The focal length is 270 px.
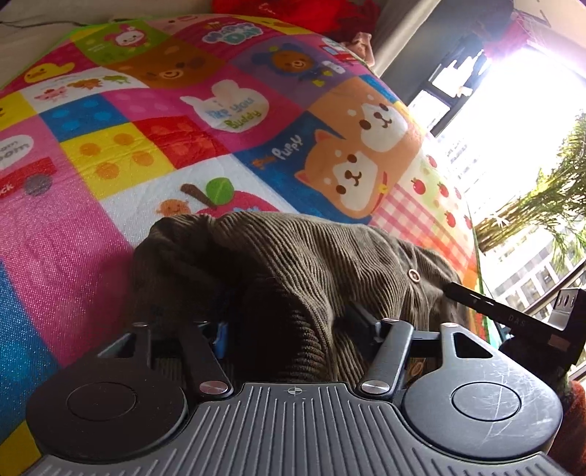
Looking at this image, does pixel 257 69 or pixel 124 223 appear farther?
pixel 257 69

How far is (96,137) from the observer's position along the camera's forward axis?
215 millimetres

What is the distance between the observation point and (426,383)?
60 mm

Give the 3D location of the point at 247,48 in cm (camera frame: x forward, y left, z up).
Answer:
(45.3, 9.5, 39.6)

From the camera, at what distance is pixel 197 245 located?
132 mm

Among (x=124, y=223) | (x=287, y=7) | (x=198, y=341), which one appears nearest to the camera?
(x=198, y=341)

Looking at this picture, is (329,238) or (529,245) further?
(529,245)

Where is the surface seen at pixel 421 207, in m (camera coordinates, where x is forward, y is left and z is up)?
(0.421, -0.212, 0.060)

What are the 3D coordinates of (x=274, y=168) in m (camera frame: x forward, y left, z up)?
(0.362, 0.026, 0.100)

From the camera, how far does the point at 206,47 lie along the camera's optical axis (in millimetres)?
447

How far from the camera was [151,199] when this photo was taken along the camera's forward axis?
21.3 centimetres

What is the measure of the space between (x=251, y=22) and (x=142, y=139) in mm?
506

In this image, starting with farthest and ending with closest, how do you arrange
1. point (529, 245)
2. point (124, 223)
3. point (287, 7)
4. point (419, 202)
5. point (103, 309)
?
point (529, 245), point (287, 7), point (419, 202), point (124, 223), point (103, 309)

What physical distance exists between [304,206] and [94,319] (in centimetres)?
26.8

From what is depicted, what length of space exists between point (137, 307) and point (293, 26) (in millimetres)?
776

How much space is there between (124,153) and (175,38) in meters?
0.446

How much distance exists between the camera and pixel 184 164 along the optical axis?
10.43 inches

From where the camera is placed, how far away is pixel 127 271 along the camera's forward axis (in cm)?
16.3

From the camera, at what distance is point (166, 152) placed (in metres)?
0.260

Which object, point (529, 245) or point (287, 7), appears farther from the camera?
point (529, 245)

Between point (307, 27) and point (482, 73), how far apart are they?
2.322 meters

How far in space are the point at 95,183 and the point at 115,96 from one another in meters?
0.186

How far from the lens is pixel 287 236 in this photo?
13.9 centimetres
